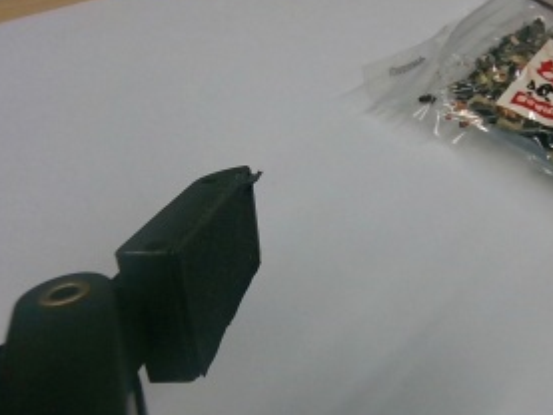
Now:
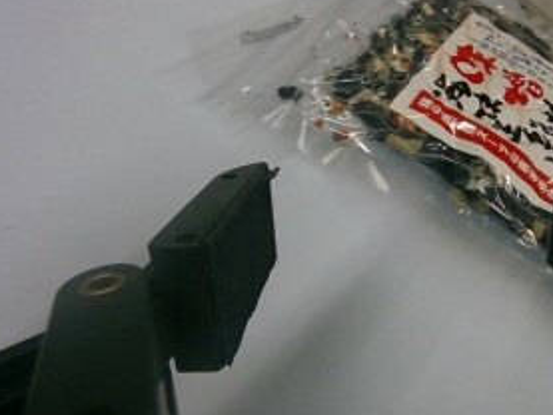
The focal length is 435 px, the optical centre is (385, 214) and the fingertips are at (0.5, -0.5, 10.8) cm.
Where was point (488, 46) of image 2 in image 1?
out of view
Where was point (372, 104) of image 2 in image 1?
[482, 104]
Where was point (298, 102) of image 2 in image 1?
[433, 104]
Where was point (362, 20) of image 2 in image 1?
[468, 53]
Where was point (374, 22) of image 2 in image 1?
[476, 53]
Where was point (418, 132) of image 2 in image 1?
[518, 118]
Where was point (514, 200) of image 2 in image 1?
out of view
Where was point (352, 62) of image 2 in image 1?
[465, 78]
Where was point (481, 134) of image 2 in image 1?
out of view
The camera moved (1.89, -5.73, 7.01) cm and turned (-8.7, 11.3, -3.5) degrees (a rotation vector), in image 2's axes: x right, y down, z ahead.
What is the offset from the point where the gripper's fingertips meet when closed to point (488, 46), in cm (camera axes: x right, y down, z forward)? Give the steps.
Match in image 1: out of view, so can't triangulate
Depth by eye ≈ 22.5 cm
Right of the camera = (x - centre x) · depth / focal length = (488 - 385) · 22.5 / 435 = 5.3 cm
Down from the camera = (y - centre y) · depth / focal length = (46 - 214) · 22.5 / 435 = -8.7 cm
Offset = (right, down, depth) - fingertips = (5.3, -8.7, 22.5) - (0.5, -0.5, 10.8) = (4.8, -8.2, 11.7) cm
Is that point where the fingertips would close? no
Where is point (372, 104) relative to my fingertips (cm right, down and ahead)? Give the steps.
Match in image 1: (482, 104)
Lens distortion: small
With the camera's turn undone = (482, 104) rotated by (8.7, -11.3, 3.5) degrees = (406, 38)
Shift in y = 38 - 104 = -66 px
Pixels from centre = 38 - 214 = -176 px
Depth = (focal length · move down - pixels from centre · move ahead) / shift = (435 · (-5.73) - (-176) · 7.01) / (-66) = (-2492.55 - (-1233.76)) / (-66) = -1258.79 / (-66) = 19.1 cm
Right of the camera = (x - centre x) · depth / focal length = (372 - 385) · 19.1 / 435 = -0.6 cm
Down from the camera = (y - centre y) · depth / focal length = (104 - 214) · 19.1 / 435 = -4.8 cm
Offset = (right, down, depth) - fingertips = (-0.6, -4.8, 19.1) - (0.5, -0.5, 10.8) = (-1.1, -4.3, 8.3) cm
Is that point where the fingertips would close? no
